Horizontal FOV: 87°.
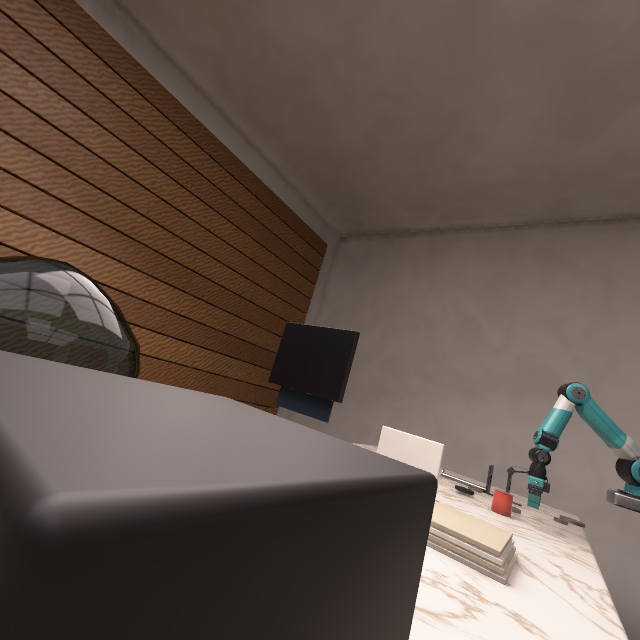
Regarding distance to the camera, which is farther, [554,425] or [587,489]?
[587,489]

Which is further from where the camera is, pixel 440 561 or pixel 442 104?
pixel 442 104

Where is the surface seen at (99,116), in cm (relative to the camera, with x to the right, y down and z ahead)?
(-157.7, -145.5, 240.0)

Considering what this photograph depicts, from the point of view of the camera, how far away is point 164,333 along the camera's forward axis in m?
2.93

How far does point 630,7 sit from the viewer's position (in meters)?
1.74

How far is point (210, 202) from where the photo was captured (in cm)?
316.8

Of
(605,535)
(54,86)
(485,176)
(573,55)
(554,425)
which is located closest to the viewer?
(554,425)

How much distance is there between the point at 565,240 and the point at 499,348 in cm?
126.0

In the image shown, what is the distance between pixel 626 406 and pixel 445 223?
2.45 metres

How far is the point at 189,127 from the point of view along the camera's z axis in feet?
9.63

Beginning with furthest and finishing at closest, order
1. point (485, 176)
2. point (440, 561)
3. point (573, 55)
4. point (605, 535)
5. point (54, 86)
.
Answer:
point (485, 176), point (605, 535), point (54, 86), point (573, 55), point (440, 561)

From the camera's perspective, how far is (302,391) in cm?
144.2

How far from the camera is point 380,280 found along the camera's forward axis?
4.39 meters

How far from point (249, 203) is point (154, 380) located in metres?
1.98

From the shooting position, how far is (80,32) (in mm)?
2269

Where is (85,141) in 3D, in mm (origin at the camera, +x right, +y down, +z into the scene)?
(-1641, -1249, 2348)

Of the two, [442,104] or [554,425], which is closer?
[554,425]

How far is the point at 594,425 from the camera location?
1.40 m

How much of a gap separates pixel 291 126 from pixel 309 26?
3.112 ft

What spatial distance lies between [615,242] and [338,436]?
338.7 centimetres

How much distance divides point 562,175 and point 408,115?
1.43 meters

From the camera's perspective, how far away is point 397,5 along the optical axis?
202.2cm

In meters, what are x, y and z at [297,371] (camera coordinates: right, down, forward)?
(-0.100, 0.229, 1.494)
